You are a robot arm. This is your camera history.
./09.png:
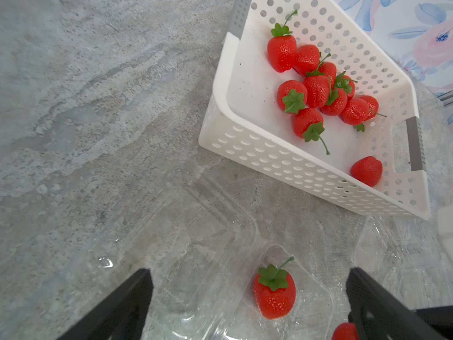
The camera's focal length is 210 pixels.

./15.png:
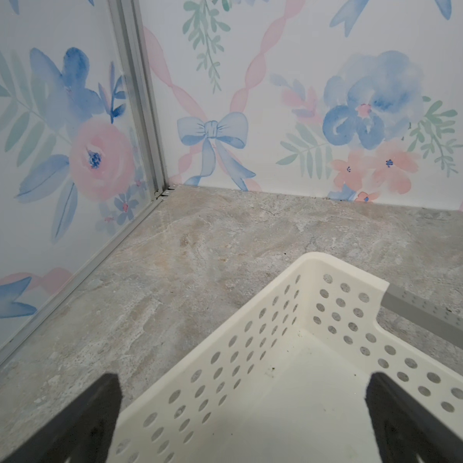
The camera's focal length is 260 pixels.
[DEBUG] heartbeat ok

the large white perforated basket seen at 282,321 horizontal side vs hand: right
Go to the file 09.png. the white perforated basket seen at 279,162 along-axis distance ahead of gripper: 107 millimetres
